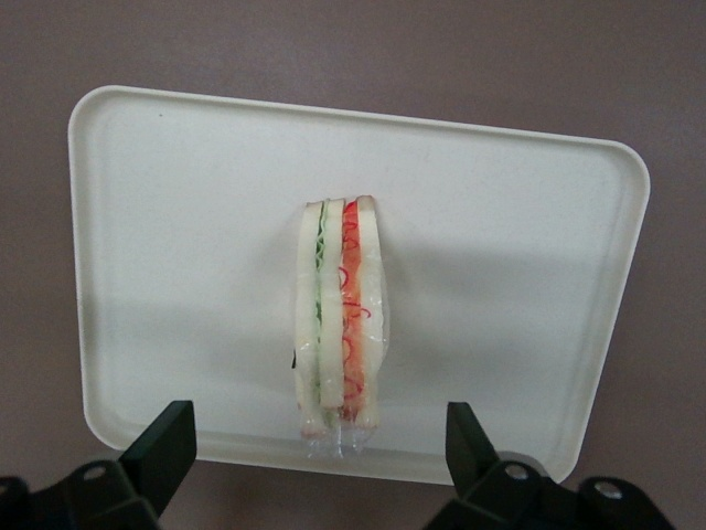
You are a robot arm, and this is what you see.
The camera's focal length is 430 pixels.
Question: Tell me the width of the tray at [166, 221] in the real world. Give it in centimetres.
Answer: 26.9 centimetres wide.

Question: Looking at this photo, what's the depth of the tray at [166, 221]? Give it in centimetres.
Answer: Somewhere near 29.7 centimetres.

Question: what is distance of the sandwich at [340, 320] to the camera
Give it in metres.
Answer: Around 0.240 metres.

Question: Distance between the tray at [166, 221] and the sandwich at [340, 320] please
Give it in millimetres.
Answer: The distance is about 150 millimetres.

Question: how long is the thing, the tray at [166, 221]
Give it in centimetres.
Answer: Looks like 38.4 centimetres.

